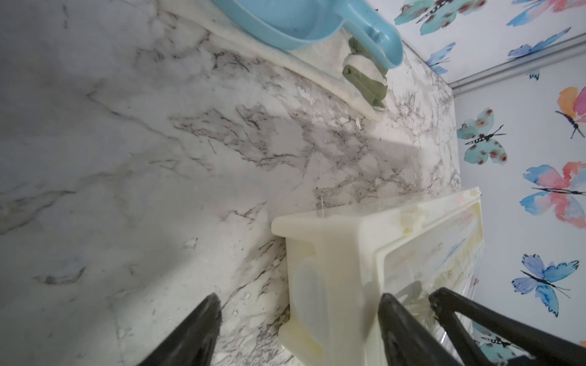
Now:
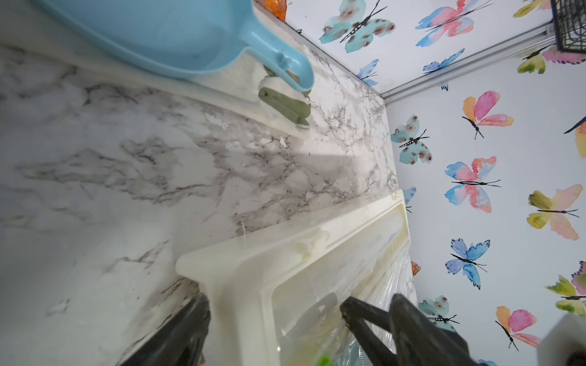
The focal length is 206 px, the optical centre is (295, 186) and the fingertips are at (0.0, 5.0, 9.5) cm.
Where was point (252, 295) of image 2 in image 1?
[369, 256]
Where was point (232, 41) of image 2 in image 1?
[327, 14]
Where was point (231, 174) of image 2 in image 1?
[314, 149]
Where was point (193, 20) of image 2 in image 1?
out of view
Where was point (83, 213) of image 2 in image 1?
[209, 165]
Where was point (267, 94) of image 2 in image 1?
[350, 72]
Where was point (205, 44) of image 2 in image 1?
[307, 16]
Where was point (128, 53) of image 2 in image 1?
[253, 20]
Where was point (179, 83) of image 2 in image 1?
[283, 54]
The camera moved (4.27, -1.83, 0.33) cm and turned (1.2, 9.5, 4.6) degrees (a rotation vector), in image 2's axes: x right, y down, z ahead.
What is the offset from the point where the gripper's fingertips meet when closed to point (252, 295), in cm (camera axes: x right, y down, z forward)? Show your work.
Match in image 1: (369, 256)
Lens distortion: small
Corrected for the turn = (369, 256) rotated by (-1.2, -9.5, -4.6) degrees = (338, 253)
Parallax in x = 338 - 252 = 86 px
Pixels from centre = 338 - 295 = 43 px
Depth = (focal length * move right - pixels from centre * move ahead) / parallax = (206 * 4.27 - 43 * 0.33) / 86 = (879.62 - 14.19) / 86 = 865.43 / 86 = 10.1 cm
Right of the camera: about -2.1 cm
Down from the camera: about 5.0 cm
From the fingertips = (right, down, depth) - fingertips = (-2.1, 5.0, 10.1) - (0.0, 5.0, 9.5) = (-2.1, 0.0, 0.6) cm
Would the fingertips close on that exact spot? maybe
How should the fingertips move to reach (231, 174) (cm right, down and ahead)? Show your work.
Match in image 1: (314, 149)
Lens distortion: small
Corrected for the turn = (314, 149) rotated by (-1.2, -9.5, -4.6) degrees = (277, 153)
Parallax in x = 277 - 231 = 46 px
Pixels from centre = 277 - 295 = -18 px
Depth = (focal length * move right - pixels from centre * move ahead) / parallax = (206 * 4.27 - (-18) * 0.33) / 46 = (879.62 - (-5.94)) / 46 = 885.56 / 46 = 19.3 cm
Right of the camera: about -6.1 cm
Down from the camera: about -1.0 cm
From the fingertips = (right, down, depth) - fingertips = (-6.1, -1.0, 19.3) - (0.0, 5.0, 9.5) = (-6.1, -6.0, 9.8) cm
Would the fingertips close on that exact spot? no
